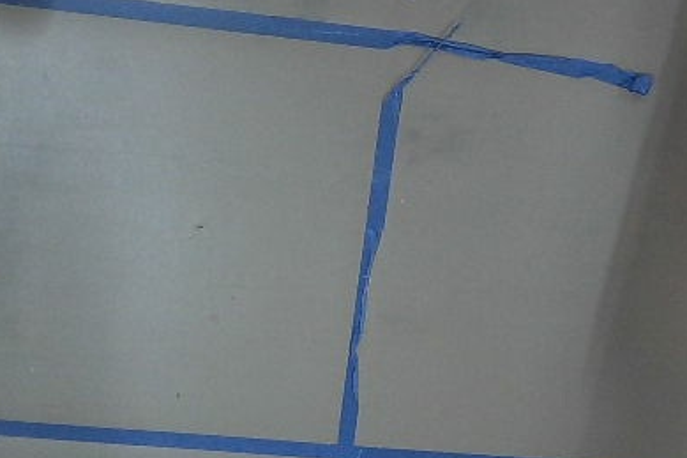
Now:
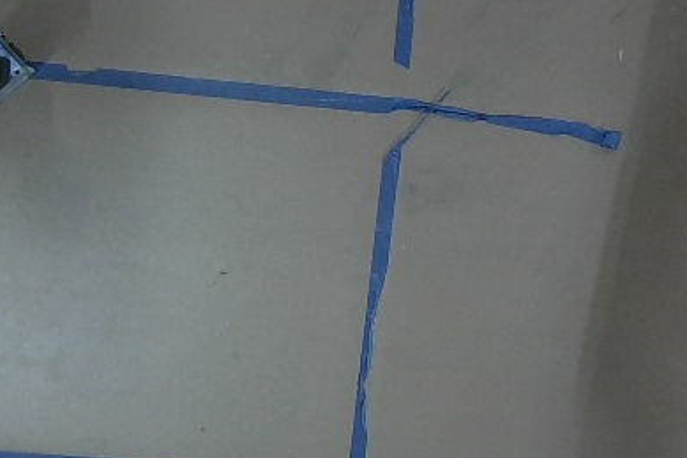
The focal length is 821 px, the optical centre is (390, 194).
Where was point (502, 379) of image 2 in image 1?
[508, 345]
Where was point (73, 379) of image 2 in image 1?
[32, 341]
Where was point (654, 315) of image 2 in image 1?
[677, 279]
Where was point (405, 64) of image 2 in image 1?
out of view
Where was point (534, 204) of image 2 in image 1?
[551, 155]
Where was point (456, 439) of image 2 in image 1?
[456, 408]
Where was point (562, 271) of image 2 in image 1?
[579, 230]
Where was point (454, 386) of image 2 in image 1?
[455, 352]
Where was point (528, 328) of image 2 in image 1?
[539, 291]
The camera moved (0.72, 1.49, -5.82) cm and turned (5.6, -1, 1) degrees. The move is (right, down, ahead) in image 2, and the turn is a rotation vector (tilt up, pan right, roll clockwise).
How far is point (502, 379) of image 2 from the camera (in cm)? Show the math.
In image 1: (508, 345)
Lens distortion: small
With the camera's turn undone = (508, 345) rotated by (-5.6, 1, -1) degrees = (529, 428)
Shift in y = 428 − 379 = 49 px
Pixels from centre = 428 − 194 = 234 px
Depth = (focal length × move down − pixels from centre × move ahead) / shift = (821 × 1.49 − 234 × (-5.82)) / 49 = (1223.29 − (-1361.88)) / 49 = 2585.17 / 49 = 52.8 cm
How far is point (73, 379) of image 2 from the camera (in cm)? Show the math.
In image 1: (32, 341)
Lens distortion: small
With the camera's turn undone = (32, 341) rotated by (-5.6, 1, -1) degrees = (44, 430)
Shift in y = 430 − 379 = 51 px
Pixels from centre = 430 − 194 = 236 px
Depth = (focal length × move down − pixels from centre × move ahead) / shift = (821 × 1.49 − 236 × (-5.82)) / 51 = (1223.29 − (-1373.52)) / 51 = 2596.81 / 51 = 50.9 cm
